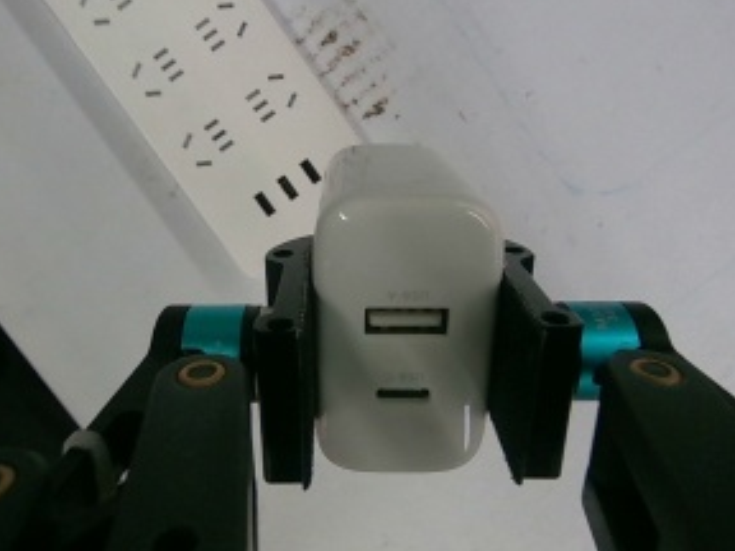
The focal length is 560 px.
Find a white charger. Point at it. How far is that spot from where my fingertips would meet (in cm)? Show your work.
Where the fingertips would meet: at (379, 292), depth ≈ 11.2 cm
White charger: at (407, 269), depth ≈ 9.0 cm
Forward = object depth - fingertip depth = 9.0 - 11.2 = -2.2 cm
Right of the fingertips ≈ 0.3 cm
Down from the fingertips ≈ -0.5 cm
Straight-line distance = √(forward² + right² + down²) = √((-2.2)² + 0.3² + (-0.5)²) = 2.3 cm
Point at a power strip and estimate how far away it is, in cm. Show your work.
Position in the image: (159, 6)
Opposite edges: (129, 112), (267, 11)
Size in pixels = √((267 - 129)² + (112 - 11)²) = 171 px
True size ≈ 8.3 cm
Depth = focal length · true size / size in pixels = 560 · 8.3 / 171 = 27.2 cm
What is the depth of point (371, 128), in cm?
30.2
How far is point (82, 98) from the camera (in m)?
0.295
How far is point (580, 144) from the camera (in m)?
0.307
